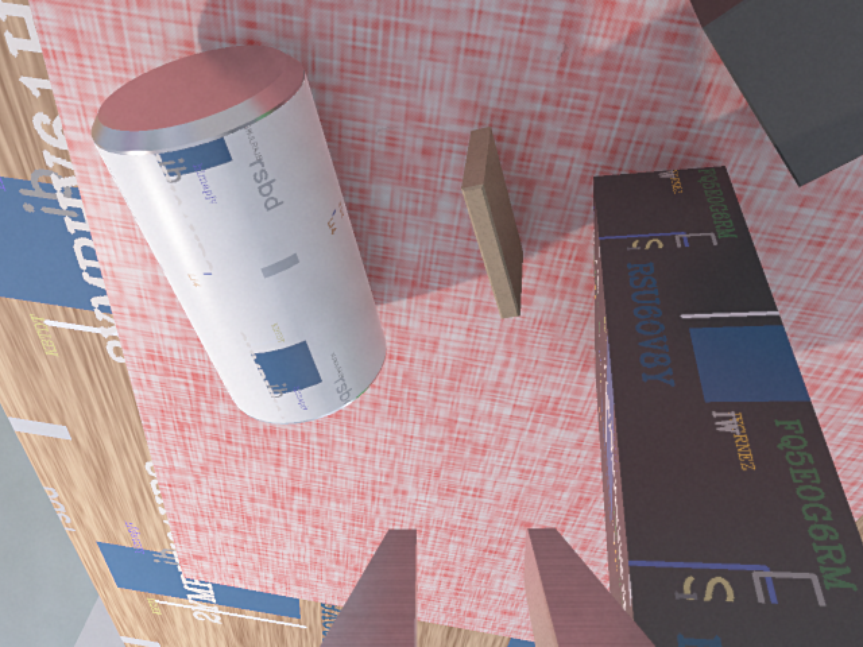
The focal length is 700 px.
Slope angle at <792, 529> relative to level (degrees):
90 deg
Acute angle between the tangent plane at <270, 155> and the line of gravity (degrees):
37 deg
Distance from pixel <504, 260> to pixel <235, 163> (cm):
9.1 centimetres
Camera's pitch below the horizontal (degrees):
47 deg
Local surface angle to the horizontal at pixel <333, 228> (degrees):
78 deg
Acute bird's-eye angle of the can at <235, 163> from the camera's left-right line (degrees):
80 deg
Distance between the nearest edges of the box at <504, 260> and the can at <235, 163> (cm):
4.3 centimetres
